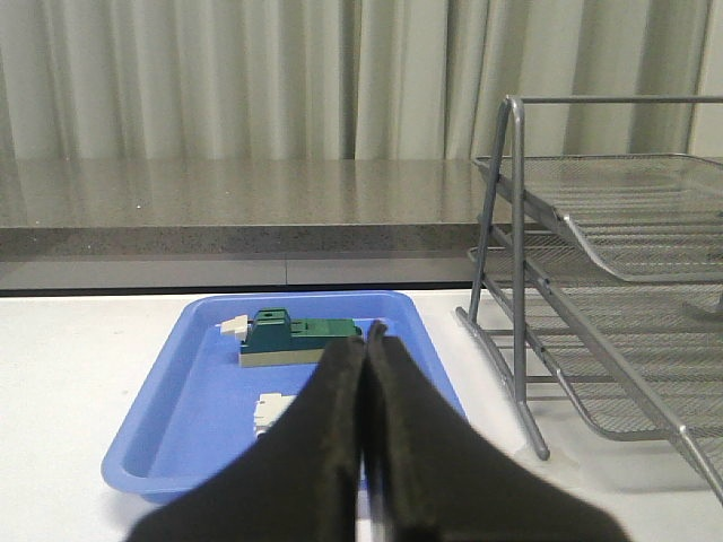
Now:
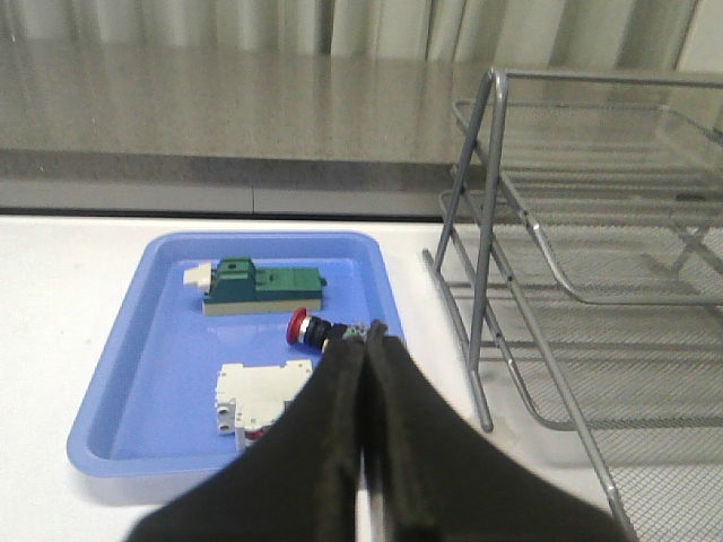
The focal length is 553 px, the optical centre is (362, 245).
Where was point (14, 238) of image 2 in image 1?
[57, 312]
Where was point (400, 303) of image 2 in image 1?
[438, 351]
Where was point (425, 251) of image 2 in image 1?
[459, 308]
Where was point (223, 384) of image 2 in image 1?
[261, 410]
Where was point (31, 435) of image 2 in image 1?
[64, 473]
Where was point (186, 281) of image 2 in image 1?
[224, 331]
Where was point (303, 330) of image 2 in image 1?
hidden
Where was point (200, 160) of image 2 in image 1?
[237, 232]
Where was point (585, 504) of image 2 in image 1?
on the gripper
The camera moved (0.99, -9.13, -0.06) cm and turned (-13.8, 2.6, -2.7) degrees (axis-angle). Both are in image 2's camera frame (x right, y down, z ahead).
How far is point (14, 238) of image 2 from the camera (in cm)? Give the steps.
Same point in image 1: (57, 312)
Lens distortion: small
With the camera's turn undone = (57, 312) rotated by (13.8, -2.6, 2.7) degrees = (23, 163)
Parallax in y = 163 - 238 = -75 px
Pixels from centre = 163 - 245 = -82 px
Depth = (focal length * move down - pixels from centre * move ahead) / parallax = (553 * (-9.13) - (-82) * (-0.06)) / (-75) = (-5048.89 - 4.92) / (-75) = -5053.81 / (-75) = 67.4 cm
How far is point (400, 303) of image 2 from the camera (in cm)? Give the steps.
Same point in image 1: (438, 351)
Lens distortion: small
With the camera's turn undone = (438, 351) rotated by (13.8, -2.6, 2.7) degrees = (410, 219)
Parallax in y = 219 - 303 = -84 px
Pixels from centre = 219 - 245 = -26 px
Depth = (focal length * move down - pixels from centre * move ahead) / parallax = (553 * (-9.13) - (-26) * (-0.06)) / (-84) = (-5048.89 - 1.56) / (-84) = -5050.45 / (-84) = 60.1 cm
